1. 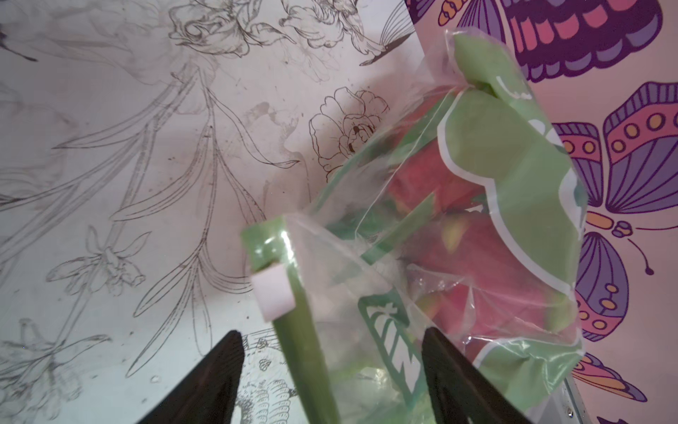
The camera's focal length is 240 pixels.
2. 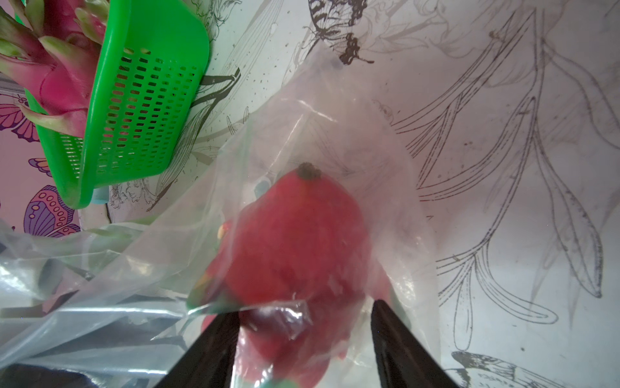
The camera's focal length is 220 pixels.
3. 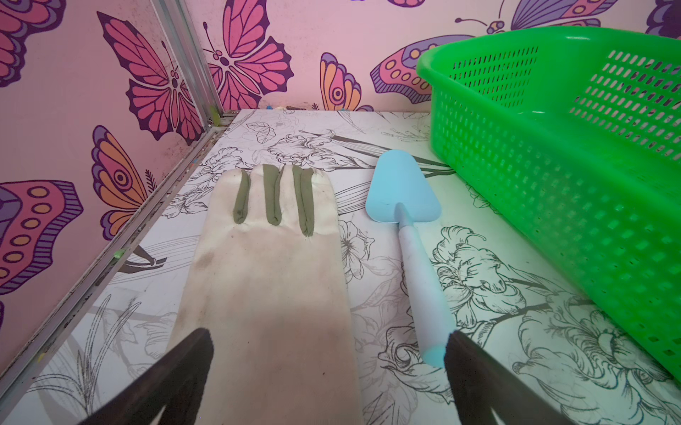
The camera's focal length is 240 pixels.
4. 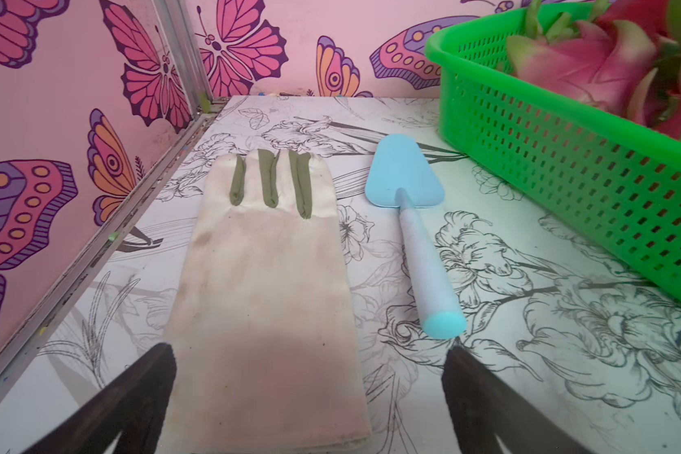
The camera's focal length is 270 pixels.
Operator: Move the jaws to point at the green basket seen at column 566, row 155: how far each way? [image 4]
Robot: To point right at the green basket seen at column 566, row 155, I need to shift 194mm to the right and 26mm up.
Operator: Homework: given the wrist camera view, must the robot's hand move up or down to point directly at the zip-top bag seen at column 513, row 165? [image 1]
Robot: Aiming the end effector at the zip-top bag seen at column 513, row 165 requires, in the camera image, a move up.
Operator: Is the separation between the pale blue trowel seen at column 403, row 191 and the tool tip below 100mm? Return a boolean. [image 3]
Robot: False
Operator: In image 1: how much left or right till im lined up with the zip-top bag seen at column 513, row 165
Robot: The horizontal offset in the image from the tool tip to the zip-top bag seen at column 513, row 165 is 100mm to the right.
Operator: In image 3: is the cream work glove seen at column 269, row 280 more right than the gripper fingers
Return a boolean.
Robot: False
